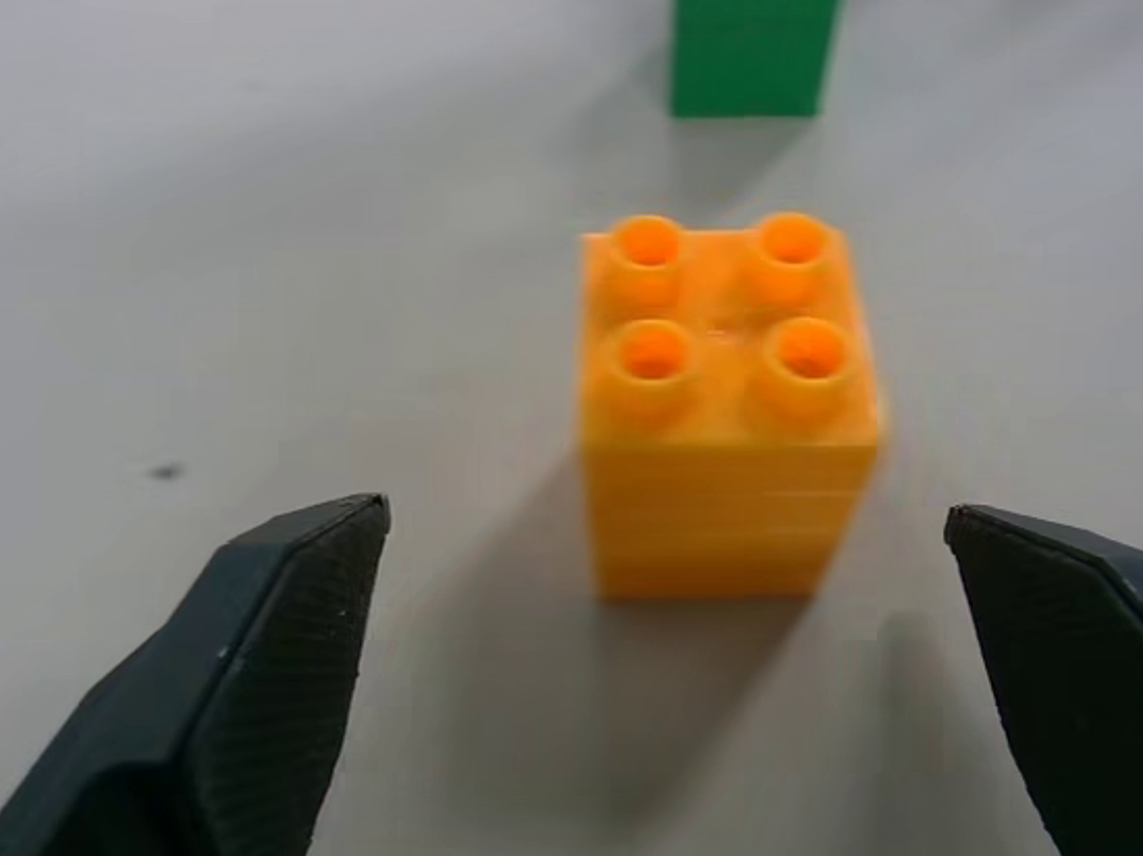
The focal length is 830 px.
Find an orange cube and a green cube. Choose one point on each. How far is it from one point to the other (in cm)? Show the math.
Orange cube: pixel (726, 408), depth: about 8.8 cm
Green cube: pixel (759, 46), depth: about 16.3 cm
Gap in the image plane: about 8.1 cm
Depth gap = 16.3 - 8.8 = 7.5 cm
Total distance = sqrt(gap in the image plane^2 + depth gap^2) = sqrt(8.1^2 + 7.5^2) = 11.0 cm
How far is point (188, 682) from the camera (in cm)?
5.9
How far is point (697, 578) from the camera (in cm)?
10.8
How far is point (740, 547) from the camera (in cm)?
10.1
